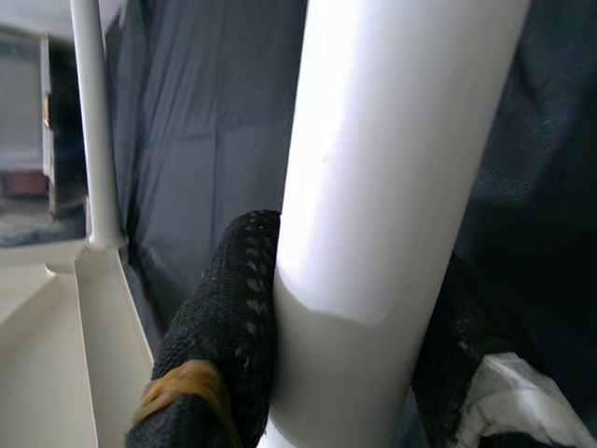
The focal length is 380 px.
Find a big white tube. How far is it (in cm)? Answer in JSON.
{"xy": [401, 81], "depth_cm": 5.4}
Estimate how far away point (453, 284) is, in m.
0.069
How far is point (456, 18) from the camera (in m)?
0.052
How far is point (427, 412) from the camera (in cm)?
6.8
